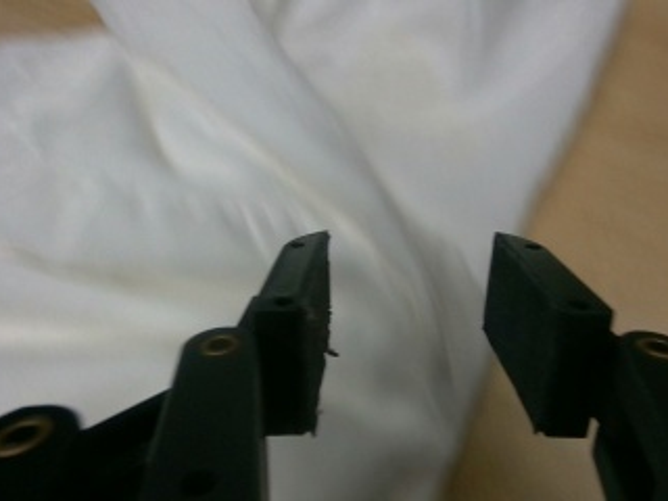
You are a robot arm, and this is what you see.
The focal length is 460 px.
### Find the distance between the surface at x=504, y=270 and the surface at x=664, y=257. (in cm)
11.4

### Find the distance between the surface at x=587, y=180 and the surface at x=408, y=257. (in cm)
8.5

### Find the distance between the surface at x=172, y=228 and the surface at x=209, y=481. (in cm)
14.9

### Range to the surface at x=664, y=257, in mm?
161

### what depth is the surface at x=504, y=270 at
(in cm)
9.1

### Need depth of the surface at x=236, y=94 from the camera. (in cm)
21.5

